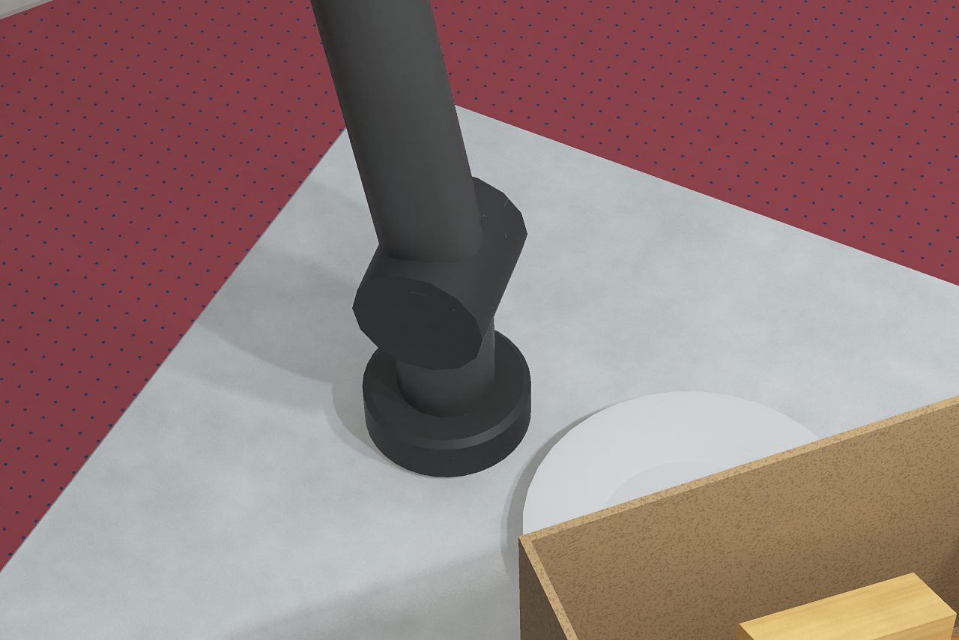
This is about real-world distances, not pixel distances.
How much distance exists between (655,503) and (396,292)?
24.4cm

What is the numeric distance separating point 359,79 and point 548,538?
0.264 m

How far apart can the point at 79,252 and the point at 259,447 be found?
4.469ft

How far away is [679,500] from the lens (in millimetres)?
1286

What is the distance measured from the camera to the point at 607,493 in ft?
5.084

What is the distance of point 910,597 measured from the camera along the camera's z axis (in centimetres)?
135.3

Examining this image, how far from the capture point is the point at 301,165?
9.782 ft

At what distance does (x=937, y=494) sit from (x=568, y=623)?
248mm

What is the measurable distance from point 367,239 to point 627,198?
0.569 ft

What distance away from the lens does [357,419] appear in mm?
1597

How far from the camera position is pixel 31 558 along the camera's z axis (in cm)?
153.5

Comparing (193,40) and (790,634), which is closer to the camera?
(790,634)

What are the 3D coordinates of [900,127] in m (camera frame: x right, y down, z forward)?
(0.486, -0.222, 3.001)

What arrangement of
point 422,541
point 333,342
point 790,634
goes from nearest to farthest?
point 790,634 < point 422,541 < point 333,342

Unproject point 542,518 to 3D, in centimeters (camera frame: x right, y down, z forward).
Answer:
(3.7, 11.7, 152.6)

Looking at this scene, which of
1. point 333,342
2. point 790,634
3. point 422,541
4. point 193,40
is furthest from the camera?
point 193,40

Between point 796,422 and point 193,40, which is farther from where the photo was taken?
point 193,40

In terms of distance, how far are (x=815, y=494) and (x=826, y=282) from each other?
35.5 cm

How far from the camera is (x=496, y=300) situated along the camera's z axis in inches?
58.14

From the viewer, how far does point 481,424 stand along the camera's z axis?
1.548 metres

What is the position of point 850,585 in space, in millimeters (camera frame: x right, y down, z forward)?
(201, 144, 1408)

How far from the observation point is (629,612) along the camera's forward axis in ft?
4.415

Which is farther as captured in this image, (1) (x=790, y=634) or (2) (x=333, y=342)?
(2) (x=333, y=342)
